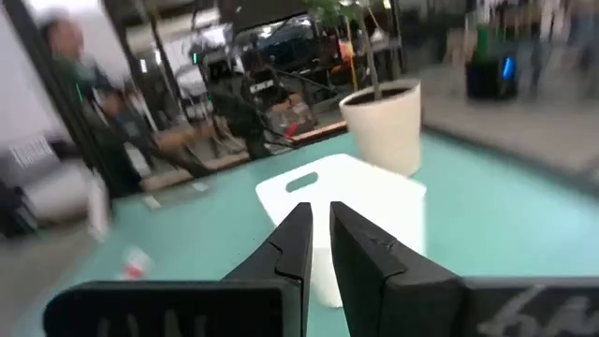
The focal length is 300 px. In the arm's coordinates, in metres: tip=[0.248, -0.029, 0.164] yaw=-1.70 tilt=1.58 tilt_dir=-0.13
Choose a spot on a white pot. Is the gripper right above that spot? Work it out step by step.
White pot: at (384, 121)
Where the gripper would land: below the picture
Offset right in the picture ≈ 0.102 m
Offset up in the picture ≈ 0.350 m
Picture right, in the arm's axes = (cos(yaw), sin(yaw)) = (cos(-1.70), sin(-1.70)) = (-0.129, -0.992)
Picture up, in the arm's axes = (-sin(yaw), cos(yaw)) = (0.992, -0.129)
Move = offset right × picture right + offset up × picture up = 0.102 × (-0.129, -0.992) + 0.350 × (0.992, -0.129) = (0.334, -0.146) m
Target = tip + move = (0.248, -0.029) + (0.334, -0.146) = (0.582, -0.175) m
Length of the move = √(0.334² + (-0.146)²) = 0.365 m
Lined up (within 0.02 m)? 0.365 ≥ 0.02, so no
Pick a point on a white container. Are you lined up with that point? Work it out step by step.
White container: at (384, 196)
Where the gripper would land: below the picture
Offset right in the picture ≈ 0.060 m
Offset up in the picture ≈ 0.229 m
Picture right, in the arm's axes = (cos(yaw), sin(yaw)) = (cos(-1.70), sin(-1.70)) = (-0.129, -0.992)
Picture up, in the arm's axes = (-sin(yaw), cos(yaw)) = (0.992, -0.129)
Move = offset right × picture right + offset up × picture up = 0.060 × (-0.129, -0.992) + 0.229 × (0.992, -0.129) = (0.219, -0.089) m
Target = tip + move = (0.248, -0.029) + (0.219, -0.089) = (0.467, -0.118) m
Length of the move = √(0.219² + (-0.089)²) = 0.236 m
Lined up (within 0.02 m)? 0.236 ≥ 0.02, so no
